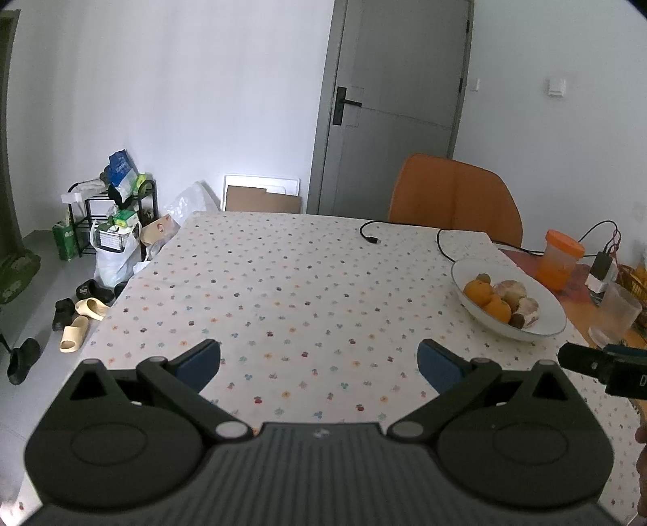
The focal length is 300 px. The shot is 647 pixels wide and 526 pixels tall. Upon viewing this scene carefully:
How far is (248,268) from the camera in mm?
415

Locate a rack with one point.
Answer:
(105, 211)

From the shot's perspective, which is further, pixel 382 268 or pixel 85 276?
pixel 85 276

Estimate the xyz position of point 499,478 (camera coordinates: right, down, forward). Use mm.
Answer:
(33, 39, 39)

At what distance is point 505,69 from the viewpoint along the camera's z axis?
1.065m

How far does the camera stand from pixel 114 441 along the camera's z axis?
0.046 meters

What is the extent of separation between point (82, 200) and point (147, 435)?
199.0cm

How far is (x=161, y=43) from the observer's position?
1.179m

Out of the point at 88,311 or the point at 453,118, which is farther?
the point at 453,118

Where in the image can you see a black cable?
[372, 240]

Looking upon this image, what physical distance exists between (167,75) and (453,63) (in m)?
1.699

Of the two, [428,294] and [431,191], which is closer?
[428,294]

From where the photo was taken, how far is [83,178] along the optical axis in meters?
1.491

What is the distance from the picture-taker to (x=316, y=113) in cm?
153.2

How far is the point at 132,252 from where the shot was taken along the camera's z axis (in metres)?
1.413

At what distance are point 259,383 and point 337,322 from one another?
4.81 inches

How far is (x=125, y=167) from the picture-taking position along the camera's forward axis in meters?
1.405

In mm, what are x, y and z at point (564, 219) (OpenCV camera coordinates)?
(917, -195, 860)

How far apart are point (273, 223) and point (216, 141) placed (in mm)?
1280
